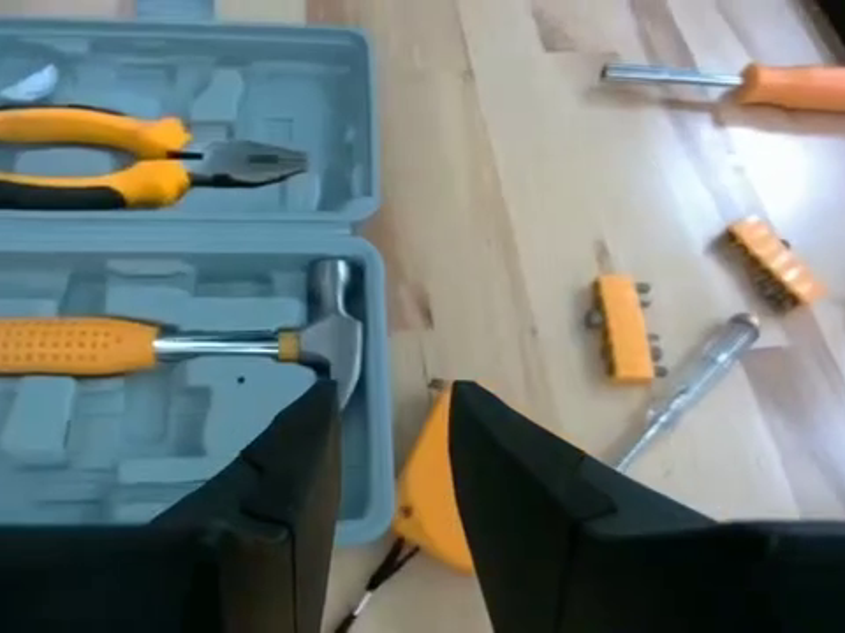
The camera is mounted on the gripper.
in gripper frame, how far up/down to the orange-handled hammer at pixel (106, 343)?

Down 3.3 centimeters.

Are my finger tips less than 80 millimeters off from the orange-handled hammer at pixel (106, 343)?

No.

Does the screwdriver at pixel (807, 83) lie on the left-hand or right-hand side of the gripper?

Right.

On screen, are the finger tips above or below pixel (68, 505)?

Above.

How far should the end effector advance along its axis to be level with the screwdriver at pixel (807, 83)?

24.5 centimeters.

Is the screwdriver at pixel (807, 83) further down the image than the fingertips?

No.

